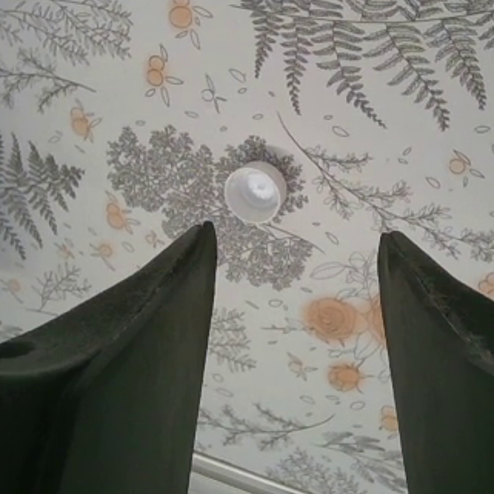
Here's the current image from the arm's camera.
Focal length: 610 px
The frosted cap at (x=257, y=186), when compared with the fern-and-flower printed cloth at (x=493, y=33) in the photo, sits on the left.
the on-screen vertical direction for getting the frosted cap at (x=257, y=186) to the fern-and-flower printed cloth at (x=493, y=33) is up
